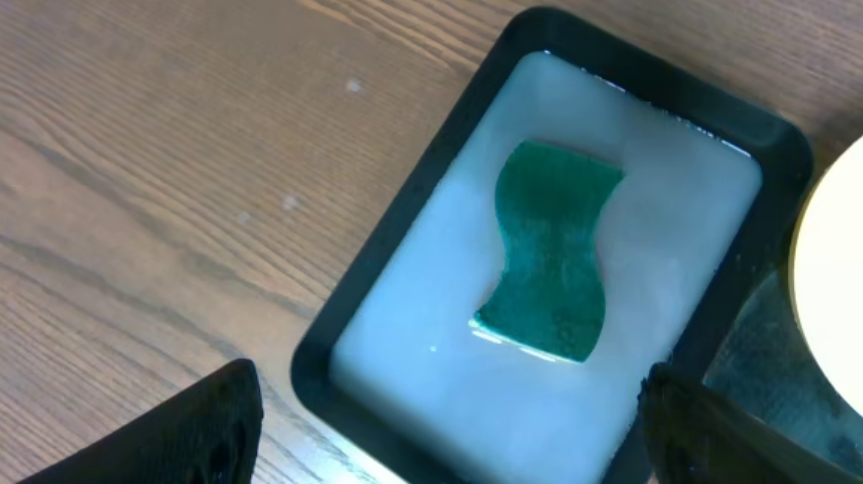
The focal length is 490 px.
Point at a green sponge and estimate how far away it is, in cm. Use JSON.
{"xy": [545, 309], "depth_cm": 26.2}
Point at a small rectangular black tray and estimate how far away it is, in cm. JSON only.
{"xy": [545, 29], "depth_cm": 29.7}
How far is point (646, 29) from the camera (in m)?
0.32
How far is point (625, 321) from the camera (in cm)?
28.3
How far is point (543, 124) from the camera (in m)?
0.31
